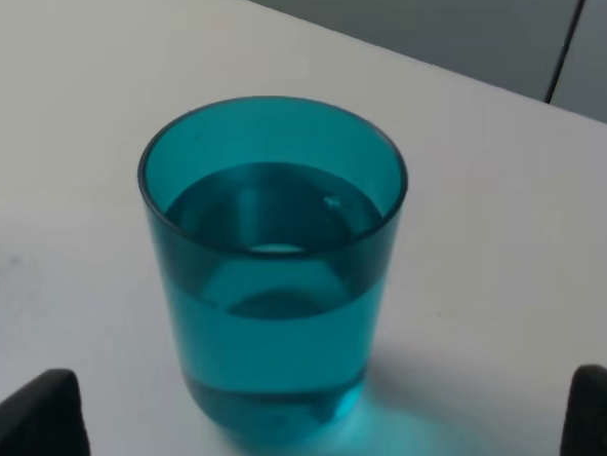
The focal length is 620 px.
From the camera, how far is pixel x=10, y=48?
It's 37.4 cm away.
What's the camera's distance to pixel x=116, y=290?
Roughly 25.2 cm from the viewpoint.
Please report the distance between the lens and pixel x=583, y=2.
Depth: 46.6 cm.
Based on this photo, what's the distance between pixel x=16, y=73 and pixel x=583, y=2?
~39.3 cm
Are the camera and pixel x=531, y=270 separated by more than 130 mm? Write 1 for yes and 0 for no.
1
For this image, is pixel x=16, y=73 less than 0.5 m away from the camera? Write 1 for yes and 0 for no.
1
